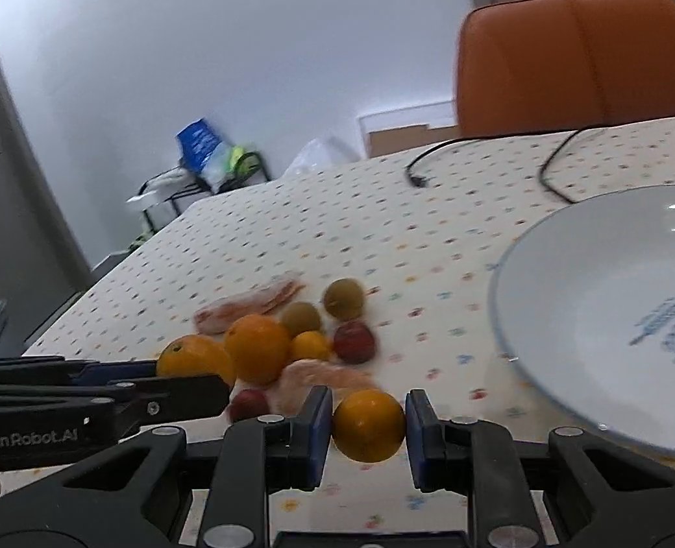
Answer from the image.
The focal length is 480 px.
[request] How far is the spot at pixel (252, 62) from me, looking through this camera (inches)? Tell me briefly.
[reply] Looking through the camera, the spot at pixel (252, 62) is about 72.2 in away.
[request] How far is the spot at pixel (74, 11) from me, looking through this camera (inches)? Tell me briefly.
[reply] Looking through the camera, the spot at pixel (74, 11) is about 76.0 in away.
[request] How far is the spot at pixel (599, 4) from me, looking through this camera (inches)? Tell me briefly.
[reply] Looking through the camera, the spot at pixel (599, 4) is about 22.3 in away.
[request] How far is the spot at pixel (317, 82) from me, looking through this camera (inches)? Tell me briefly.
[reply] Looking through the camera, the spot at pixel (317, 82) is about 70.7 in away.
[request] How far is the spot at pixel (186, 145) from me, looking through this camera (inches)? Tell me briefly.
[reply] Looking through the camera, the spot at pixel (186, 145) is about 74.6 in away.
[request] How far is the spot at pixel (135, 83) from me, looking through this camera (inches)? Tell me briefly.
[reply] Looking through the camera, the spot at pixel (135, 83) is about 81.2 in away.
